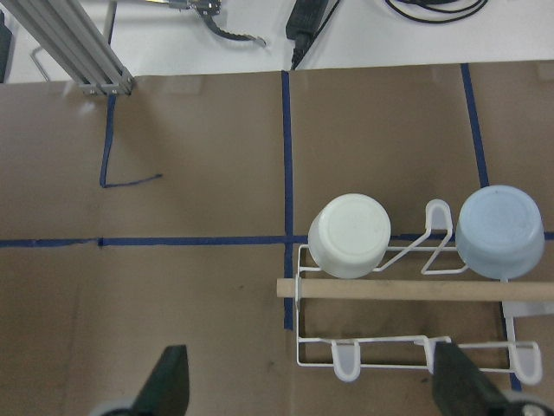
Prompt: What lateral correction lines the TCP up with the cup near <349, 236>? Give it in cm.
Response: 4.9 cm to the right

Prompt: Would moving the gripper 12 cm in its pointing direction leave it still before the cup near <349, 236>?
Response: yes

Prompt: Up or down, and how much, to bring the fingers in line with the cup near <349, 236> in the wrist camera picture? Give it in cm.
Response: 1.7 cm up

